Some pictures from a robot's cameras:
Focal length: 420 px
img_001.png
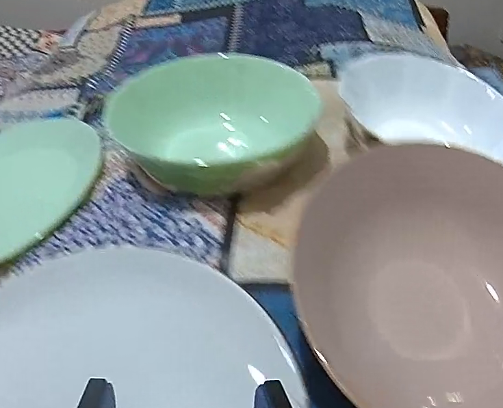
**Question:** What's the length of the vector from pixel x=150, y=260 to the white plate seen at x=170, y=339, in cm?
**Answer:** 4.2 centimetres

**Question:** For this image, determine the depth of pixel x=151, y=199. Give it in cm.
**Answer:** 27.2 centimetres

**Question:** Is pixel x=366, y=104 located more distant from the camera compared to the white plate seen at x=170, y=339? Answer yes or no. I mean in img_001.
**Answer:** yes

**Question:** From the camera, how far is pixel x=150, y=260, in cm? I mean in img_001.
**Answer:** 20.7 centimetres

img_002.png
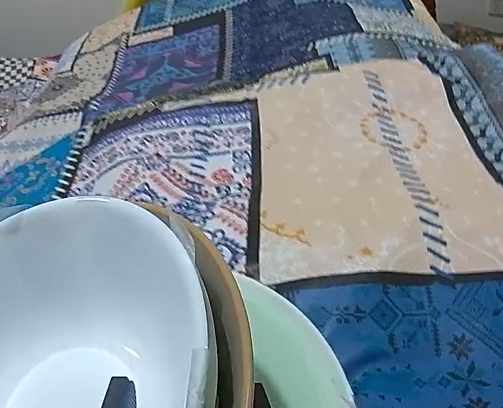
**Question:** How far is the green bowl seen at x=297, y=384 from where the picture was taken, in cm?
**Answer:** 15.8 centimetres

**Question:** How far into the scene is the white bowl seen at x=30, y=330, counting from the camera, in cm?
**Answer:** 15.0 centimetres

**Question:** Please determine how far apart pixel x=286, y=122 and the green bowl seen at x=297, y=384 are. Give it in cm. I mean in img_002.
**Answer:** 22.2 centimetres

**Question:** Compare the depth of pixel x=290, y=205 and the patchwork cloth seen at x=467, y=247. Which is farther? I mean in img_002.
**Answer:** pixel x=290, y=205

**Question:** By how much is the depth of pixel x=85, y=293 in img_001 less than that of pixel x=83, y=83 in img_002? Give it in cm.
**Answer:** 49.2 centimetres

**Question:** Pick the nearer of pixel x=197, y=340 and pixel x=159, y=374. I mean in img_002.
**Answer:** pixel x=197, y=340

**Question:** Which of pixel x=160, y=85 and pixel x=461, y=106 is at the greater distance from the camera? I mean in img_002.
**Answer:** pixel x=160, y=85

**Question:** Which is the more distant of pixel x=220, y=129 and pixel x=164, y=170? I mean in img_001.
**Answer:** pixel x=220, y=129

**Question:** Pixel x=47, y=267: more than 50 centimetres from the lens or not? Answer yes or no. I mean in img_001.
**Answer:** no

